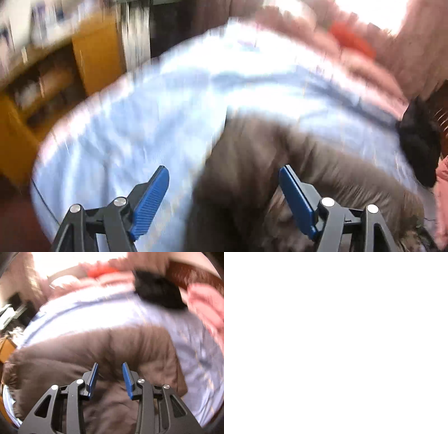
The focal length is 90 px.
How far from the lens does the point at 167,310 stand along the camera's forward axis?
0.400m

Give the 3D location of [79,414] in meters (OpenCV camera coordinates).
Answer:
(-0.020, 0.045, 0.038)

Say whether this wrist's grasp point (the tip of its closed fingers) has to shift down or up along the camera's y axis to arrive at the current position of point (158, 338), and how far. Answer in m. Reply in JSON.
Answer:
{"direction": "up", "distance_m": 0.046}

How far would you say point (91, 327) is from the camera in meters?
0.367

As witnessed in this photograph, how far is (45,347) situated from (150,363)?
23.9cm

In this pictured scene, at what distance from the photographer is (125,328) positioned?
195 millimetres

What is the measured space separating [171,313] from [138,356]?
421mm

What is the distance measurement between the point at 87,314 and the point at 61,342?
0.990ft

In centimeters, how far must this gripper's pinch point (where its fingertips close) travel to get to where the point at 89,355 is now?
5.6

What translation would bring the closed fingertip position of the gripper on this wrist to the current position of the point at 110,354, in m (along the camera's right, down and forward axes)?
(-0.001, -0.015, 0.031)

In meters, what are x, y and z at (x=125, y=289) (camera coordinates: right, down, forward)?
(0.133, -0.495, 0.675)

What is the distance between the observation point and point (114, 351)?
161 mm

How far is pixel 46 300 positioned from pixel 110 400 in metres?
1.742

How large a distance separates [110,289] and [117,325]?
1.837 ft

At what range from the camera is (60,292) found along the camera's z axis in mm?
866

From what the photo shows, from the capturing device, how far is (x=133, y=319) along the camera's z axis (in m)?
0.373

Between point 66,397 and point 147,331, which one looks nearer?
point 66,397

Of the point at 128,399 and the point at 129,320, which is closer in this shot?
the point at 128,399

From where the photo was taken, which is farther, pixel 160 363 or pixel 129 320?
pixel 129 320

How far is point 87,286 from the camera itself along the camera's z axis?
88.0 cm

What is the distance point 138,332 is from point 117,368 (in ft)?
0.295

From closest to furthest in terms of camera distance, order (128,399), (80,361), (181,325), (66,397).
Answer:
(66,397) < (128,399) < (80,361) < (181,325)

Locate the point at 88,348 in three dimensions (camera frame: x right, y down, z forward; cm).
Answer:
(-4.6, 1.1, 17.2)

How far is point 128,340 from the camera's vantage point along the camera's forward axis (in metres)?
0.171

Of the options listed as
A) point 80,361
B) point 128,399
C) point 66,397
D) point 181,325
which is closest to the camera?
point 66,397

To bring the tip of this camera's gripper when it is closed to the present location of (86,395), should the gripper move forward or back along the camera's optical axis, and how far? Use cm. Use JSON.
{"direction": "back", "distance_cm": 6.8}
